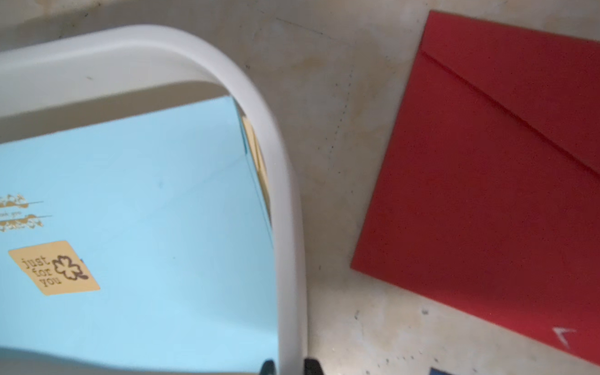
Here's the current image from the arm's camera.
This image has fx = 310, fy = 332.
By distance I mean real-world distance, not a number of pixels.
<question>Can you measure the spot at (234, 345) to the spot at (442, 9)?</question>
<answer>16.9 cm</answer>
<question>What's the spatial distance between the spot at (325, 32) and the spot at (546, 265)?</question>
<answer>13.2 cm</answer>
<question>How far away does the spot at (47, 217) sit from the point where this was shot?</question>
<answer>13.6 cm</answer>
